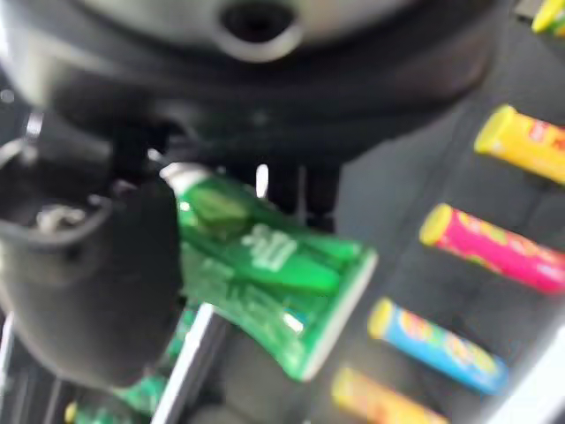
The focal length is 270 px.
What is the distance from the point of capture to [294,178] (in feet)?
0.407

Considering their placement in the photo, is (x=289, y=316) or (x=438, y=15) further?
(x=289, y=316)

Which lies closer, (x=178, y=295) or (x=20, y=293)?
(x=20, y=293)

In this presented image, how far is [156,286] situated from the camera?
7.7 cm

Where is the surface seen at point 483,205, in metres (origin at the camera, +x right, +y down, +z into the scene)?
(0.402, -0.032, 0.532)

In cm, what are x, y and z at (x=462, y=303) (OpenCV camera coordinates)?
(37.1, 16.9, 55.0)

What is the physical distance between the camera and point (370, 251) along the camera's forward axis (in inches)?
3.34

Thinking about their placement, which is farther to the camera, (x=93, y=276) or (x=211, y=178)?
(x=211, y=178)

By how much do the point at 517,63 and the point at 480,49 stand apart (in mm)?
678

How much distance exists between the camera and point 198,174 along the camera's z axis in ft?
0.321

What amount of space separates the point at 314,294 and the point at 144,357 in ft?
0.175

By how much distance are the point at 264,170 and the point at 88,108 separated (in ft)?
0.190

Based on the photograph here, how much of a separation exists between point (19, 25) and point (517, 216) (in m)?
0.687

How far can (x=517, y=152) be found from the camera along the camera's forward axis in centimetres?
30.3

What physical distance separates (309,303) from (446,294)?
602 mm

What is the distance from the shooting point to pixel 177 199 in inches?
3.04

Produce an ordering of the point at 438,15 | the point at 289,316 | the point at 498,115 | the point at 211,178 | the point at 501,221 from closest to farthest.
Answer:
the point at 438,15 < the point at 289,316 < the point at 211,178 < the point at 498,115 < the point at 501,221

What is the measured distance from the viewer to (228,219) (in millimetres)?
94

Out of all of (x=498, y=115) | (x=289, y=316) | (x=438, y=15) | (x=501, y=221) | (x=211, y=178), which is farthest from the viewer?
(x=501, y=221)

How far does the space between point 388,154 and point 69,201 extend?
601 mm

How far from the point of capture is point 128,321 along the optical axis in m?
0.072

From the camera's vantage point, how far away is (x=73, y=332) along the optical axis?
0.066 meters

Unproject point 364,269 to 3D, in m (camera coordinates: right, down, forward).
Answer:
(0.025, 0.015, 0.082)
